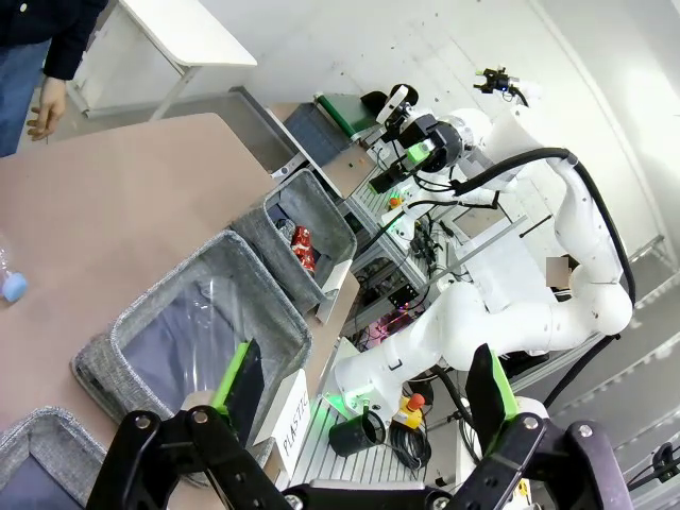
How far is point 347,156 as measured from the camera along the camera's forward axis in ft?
7.32

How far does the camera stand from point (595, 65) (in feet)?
7.39

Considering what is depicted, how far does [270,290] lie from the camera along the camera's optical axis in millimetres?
569

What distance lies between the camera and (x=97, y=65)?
1.59 metres

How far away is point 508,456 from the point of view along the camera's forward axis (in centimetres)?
8.4

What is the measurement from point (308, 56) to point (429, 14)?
1094 millimetres

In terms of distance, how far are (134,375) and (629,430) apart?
298.1 centimetres

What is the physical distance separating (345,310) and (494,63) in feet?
8.82

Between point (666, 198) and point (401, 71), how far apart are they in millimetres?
2547

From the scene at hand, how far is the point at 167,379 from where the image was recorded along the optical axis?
0.44 meters

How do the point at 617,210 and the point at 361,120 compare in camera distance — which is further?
the point at 617,210

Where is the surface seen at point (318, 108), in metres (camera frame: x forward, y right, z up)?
(1.715, -0.101, 0.713)

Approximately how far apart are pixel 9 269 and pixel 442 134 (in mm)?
647

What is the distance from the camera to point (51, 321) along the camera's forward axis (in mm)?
356

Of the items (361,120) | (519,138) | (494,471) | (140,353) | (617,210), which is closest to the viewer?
(494,471)

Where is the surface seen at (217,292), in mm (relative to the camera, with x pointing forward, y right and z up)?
(574, -189, -49)

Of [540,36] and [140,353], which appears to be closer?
[140,353]

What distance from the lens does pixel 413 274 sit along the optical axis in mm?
2017

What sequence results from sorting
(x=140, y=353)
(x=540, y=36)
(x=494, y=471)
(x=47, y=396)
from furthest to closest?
(x=540, y=36) → (x=140, y=353) → (x=47, y=396) → (x=494, y=471)

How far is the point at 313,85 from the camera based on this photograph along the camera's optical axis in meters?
3.13

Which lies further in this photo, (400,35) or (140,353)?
(400,35)

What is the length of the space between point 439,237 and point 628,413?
195.0 centimetres

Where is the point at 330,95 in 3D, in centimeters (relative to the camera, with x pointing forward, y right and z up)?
(189.6, -4.6, 86.8)
